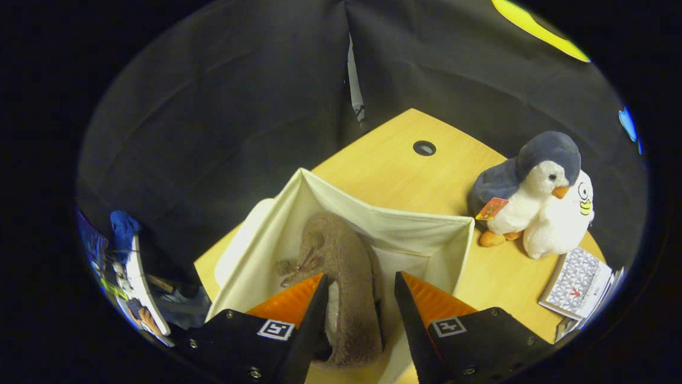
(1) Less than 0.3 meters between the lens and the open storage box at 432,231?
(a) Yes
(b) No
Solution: (a) Yes
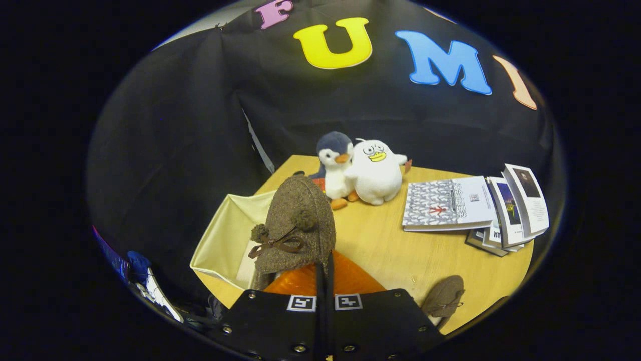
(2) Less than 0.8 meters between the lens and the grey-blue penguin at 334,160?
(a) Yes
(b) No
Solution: (a) Yes
